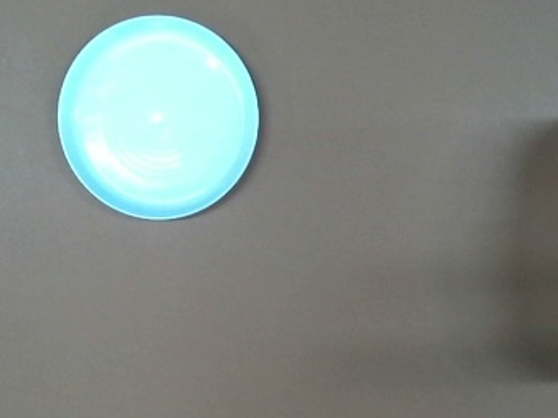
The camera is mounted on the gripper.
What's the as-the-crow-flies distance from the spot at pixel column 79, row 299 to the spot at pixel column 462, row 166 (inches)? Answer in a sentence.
In the real scene, the spot at pixel column 79, row 299 and the spot at pixel column 462, row 166 are separated by 15.4 in, point to point.

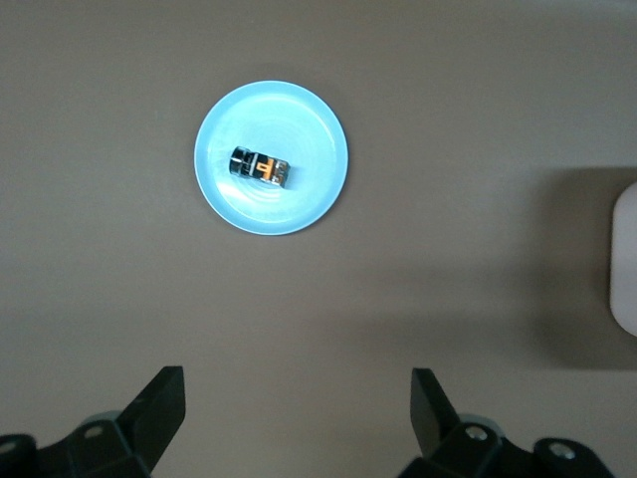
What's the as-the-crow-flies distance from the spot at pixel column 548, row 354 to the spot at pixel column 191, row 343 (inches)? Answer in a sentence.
In the real scene, the spot at pixel column 548, row 354 and the spot at pixel column 191, row 343 are separated by 18.0 in, point to point.

